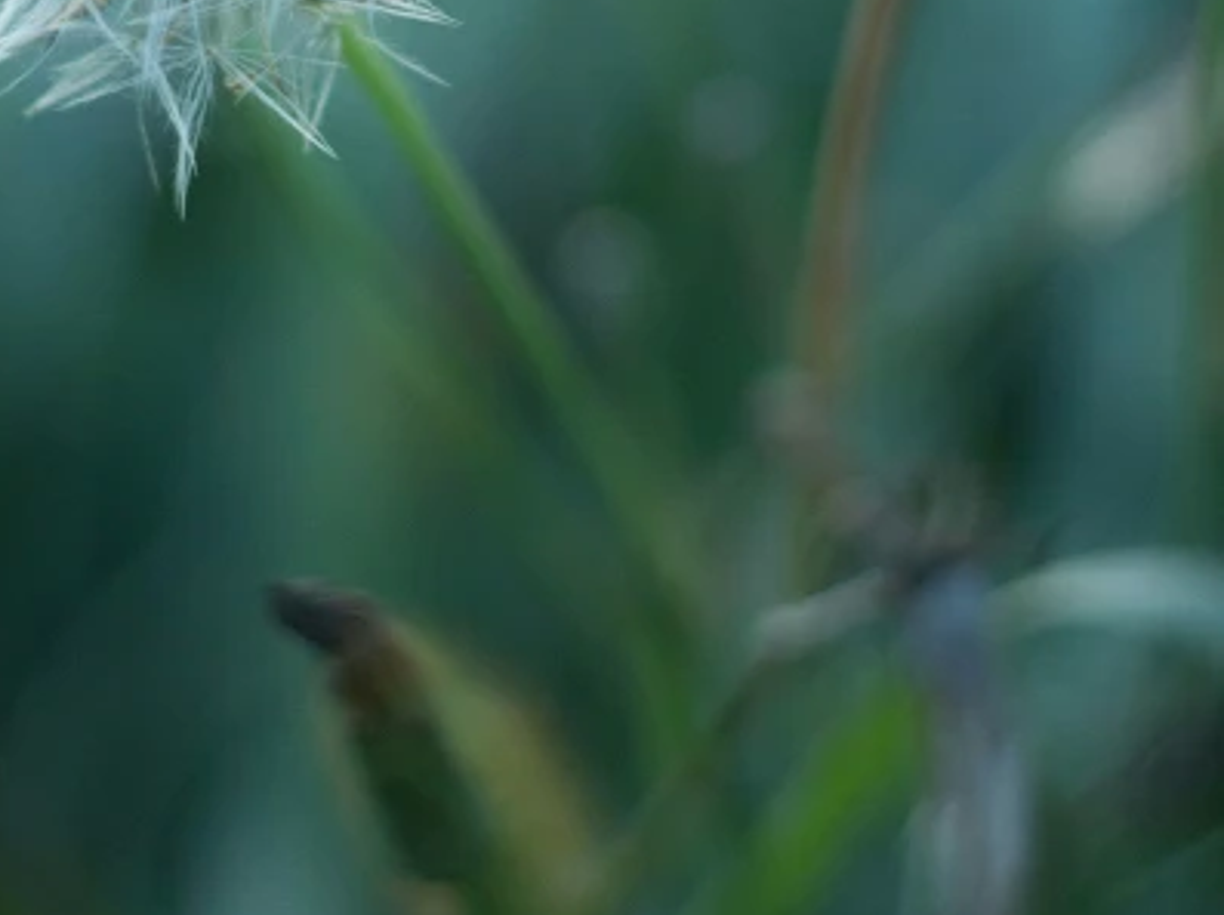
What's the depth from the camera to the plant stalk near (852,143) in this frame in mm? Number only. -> 199
